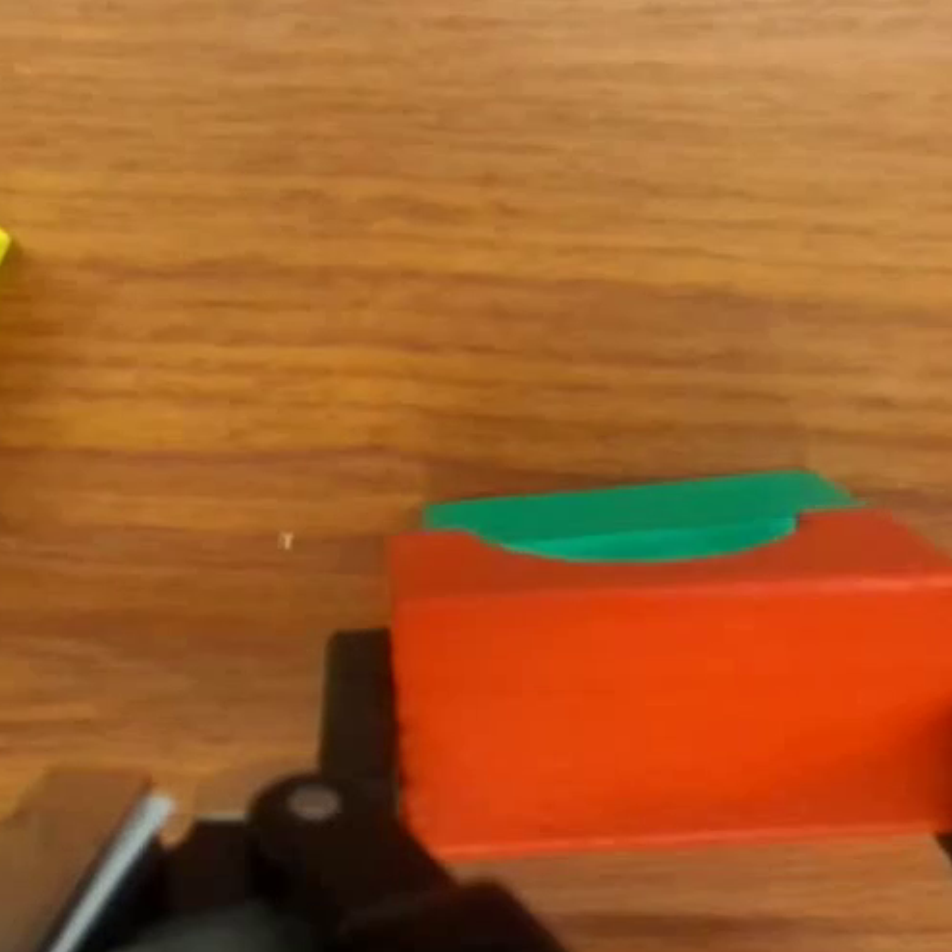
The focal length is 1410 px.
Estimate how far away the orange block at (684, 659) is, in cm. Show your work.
Actual size ≈ 3.0 cm
Edges: (679, 561), (694, 840)
Size in the image = √((694 − 679)² + (840 − 561)²) = 279 px
Distance from the camera = focal length × actual size / size in the image = 1410 × 3.0 / 279 = 15.2 cm
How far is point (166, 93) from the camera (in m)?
0.200
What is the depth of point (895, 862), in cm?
23.0
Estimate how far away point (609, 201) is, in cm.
20.5
